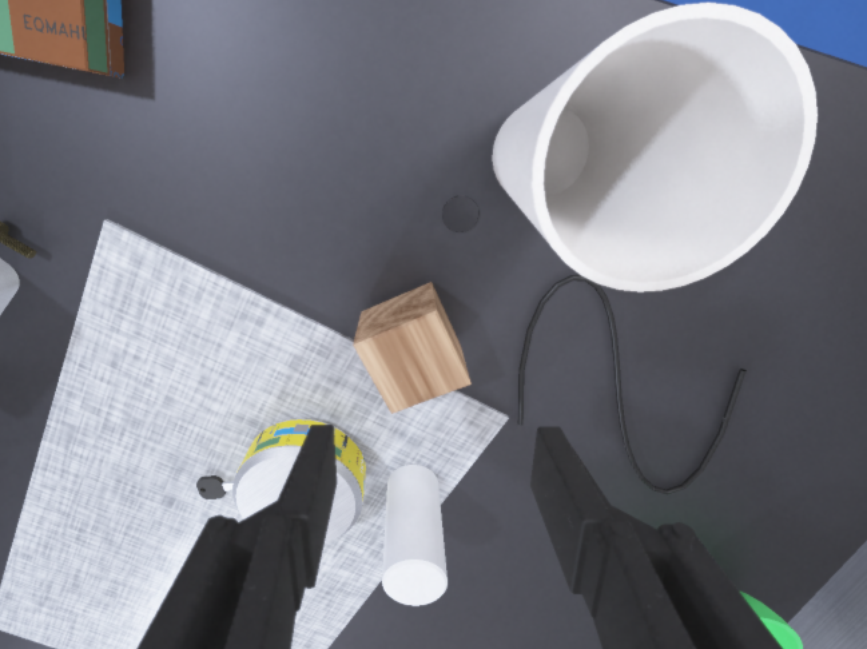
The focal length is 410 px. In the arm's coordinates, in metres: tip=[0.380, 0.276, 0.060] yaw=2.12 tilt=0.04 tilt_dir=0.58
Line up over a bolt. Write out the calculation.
Bolt: pixel (0, 234)
Spot straight below the gripper: (425, 361)
Offset right in the picture ≈ -0.242 m
Offset up in the picture ≈ 0.059 m
Picture right, in the arm's axes = (cos(yaw), sin(yaw)) = (cos(2.12), sin(2.12)) = (-0.522, 0.853)
Picture up, in the arm's axes = (-sin(yaw), cos(yaw)) = (-0.853, -0.522)
Move = offset right * picture right + offset up * picture up = -0.242 * (-0.522, 0.853) + 0.059 * (-0.853, -0.522) = (0.076, -0.237) m
New position = tip + move = (0.380, 0.276) + (0.076, -0.237) = (0.456, 0.039) m
Length of the move = sqrt(0.076^2 + (-0.237)^2) = 0.249 m
Lined up already (within 0.02 m)? 0.249 >= 0.02, so no
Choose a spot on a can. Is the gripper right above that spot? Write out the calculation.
Can: pixel (277, 462)
Spot straight below the gripper: (425, 361)
Offset right in the picture ≈ -0.089 m
Offset up in the picture ≈ -0.078 m
Picture right, in the arm's axes = (cos(yaw), sin(yaw)) = (cos(2.12), sin(2.12)) = (-0.522, 0.853)
Picture up, in the arm's axes = (-sin(yaw), cos(yaw)) = (-0.853, -0.522)
Move = offset right * picture right + offset up * picture up = -0.089 * (-0.522, 0.853) + (-0.078) * (-0.853, -0.522) = (0.113, -0.035) m
New position = tip + move = (0.380, 0.276) + (0.113, -0.035) = (0.493, 0.241) m
Length of the move = sqrt(0.113^2 + (-0.035)^2) = 0.118 m
Lined up (within 0.02 m)? 0.118 >= 0.02, so no
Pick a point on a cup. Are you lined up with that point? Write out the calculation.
Cup: pixel (664, 147)
Spot straight below the gripper: (425, 361)
Offset right in the picture ≈ 0.092 m
Offset up in the picture ≈ 0.102 m
Picture right, in the arm's axes = (cos(yaw), sin(yaw)) = (cos(2.12), sin(2.12)) = (-0.522, 0.853)
Picture up, in the arm's axes = (-sin(yaw), cos(yaw)) = (-0.853, -0.522)
Move = offset right * picture right + offset up * picture up = 0.092 * (-0.522, 0.853) + 0.102 * (-0.853, -0.522) = (-0.135, 0.025) m
New position = tip + move = (0.380, 0.276) + (-0.135, 0.025) = (0.245, 0.301) m
Length of the move = sqrt((-0.135)^2 + 0.025^2) = 0.137 m
Lined up (within 0.02 m)? 0.137 >= 0.02, so no
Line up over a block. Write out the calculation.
Block: pixel (410, 349)
Spot straight below the gripper: (425, 361)
Offset right in the picture ≈ -0.007 m
Offset up in the picture ≈ 0.007 m
Picture right, in the arm's axes = (cos(yaw), sin(yaw)) = (cos(2.12), sin(2.12)) = (-0.522, 0.853)
Picture up, in the arm's axes = (-sin(yaw), cos(yaw)) = (-0.853, -0.522)
Move = offset right * picture right + offset up * picture up = -0.007 * (-0.522, 0.853) + 0.007 * (-0.853, -0.522) = (-0.002, -0.010) m
New position = tip + move = (0.380, 0.276) + (-0.002, -0.010) = (0.378, 0.266) m
Length of the move = sqrt((-0.002)^2 + (-0.010)^2) = 0.010 m
Lined up already (within 0.02 m)? 0.010 < 0.02, so yes
